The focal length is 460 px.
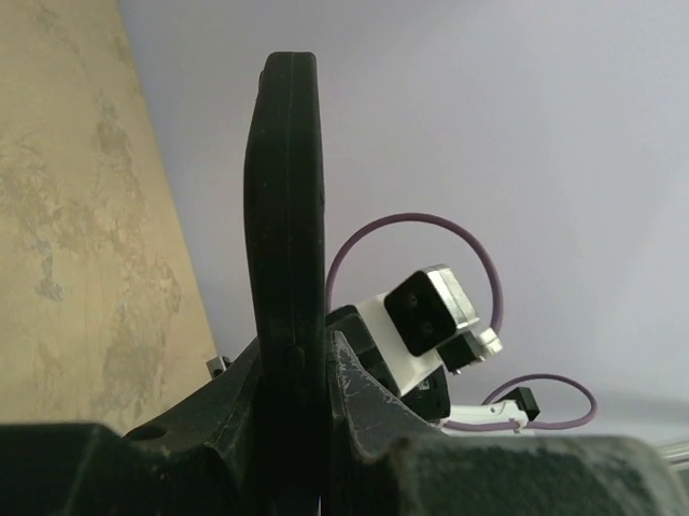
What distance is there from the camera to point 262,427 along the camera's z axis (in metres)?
0.074

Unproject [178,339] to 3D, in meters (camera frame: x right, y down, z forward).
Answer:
(-0.230, 0.112, 0.628)

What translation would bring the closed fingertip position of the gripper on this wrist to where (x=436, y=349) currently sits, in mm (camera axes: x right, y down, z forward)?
(67, 27, 123)

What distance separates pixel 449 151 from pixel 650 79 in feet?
1.058

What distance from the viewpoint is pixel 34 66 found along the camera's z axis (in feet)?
1.466

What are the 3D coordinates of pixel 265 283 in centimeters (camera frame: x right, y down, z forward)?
(-1.4, 0.4, 7.8)

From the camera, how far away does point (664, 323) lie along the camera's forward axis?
0.778 metres

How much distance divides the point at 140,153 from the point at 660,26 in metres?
0.799

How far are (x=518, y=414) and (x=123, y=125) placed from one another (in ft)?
1.976

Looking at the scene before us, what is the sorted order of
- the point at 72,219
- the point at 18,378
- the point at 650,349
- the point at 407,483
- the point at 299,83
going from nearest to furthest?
1. the point at 407,483
2. the point at 299,83
3. the point at 18,378
4. the point at 72,219
5. the point at 650,349

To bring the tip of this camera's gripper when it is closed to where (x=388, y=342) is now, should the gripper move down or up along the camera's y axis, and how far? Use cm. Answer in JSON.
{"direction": "down", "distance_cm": 2.4}

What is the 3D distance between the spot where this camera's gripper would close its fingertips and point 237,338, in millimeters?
673

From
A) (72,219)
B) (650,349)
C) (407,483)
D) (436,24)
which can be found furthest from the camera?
(650,349)

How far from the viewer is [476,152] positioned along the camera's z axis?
74.6 cm

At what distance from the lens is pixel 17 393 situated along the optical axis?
1.080ft

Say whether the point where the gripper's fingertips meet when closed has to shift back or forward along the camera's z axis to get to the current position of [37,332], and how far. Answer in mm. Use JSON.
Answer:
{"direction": "forward", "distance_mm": 216}

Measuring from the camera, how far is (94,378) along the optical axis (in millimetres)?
421

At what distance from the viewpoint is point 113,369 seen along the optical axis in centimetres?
45.6

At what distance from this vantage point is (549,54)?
0.725 metres

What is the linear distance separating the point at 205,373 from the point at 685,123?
0.837 m

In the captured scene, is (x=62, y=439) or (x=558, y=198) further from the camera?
(x=558, y=198)

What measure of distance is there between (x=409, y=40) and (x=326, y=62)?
13.3 cm

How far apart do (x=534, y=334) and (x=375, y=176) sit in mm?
375

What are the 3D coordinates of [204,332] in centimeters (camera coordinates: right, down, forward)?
(-22.4, 11.9, 72.6)

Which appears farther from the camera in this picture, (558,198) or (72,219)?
(558,198)

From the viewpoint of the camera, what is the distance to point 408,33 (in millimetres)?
724

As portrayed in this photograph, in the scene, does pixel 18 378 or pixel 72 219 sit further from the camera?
pixel 72 219
